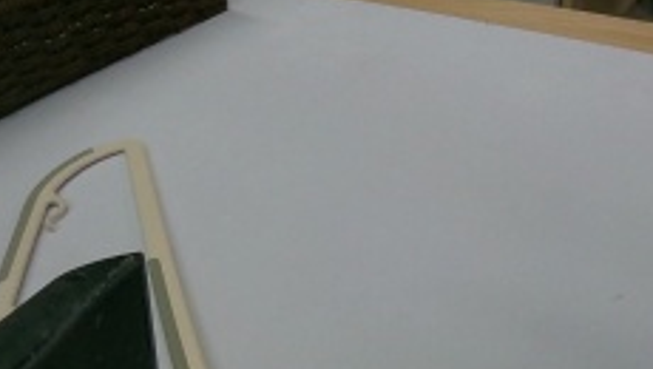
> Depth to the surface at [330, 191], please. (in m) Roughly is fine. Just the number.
0.34
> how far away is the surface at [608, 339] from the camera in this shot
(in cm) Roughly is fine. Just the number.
23
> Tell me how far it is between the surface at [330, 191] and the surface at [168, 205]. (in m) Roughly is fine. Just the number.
0.09
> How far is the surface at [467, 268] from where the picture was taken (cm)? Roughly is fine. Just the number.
27
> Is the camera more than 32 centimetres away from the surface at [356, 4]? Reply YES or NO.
YES
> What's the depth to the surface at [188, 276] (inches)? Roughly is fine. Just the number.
12
